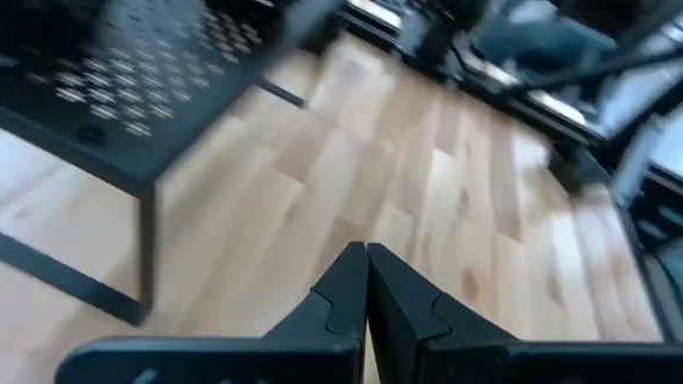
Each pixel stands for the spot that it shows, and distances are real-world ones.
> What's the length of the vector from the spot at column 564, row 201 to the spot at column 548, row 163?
8.0 cm
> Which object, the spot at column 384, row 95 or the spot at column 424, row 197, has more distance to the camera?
the spot at column 384, row 95
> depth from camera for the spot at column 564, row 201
56.7 cm
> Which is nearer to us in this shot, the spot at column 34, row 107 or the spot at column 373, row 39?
the spot at column 34, row 107
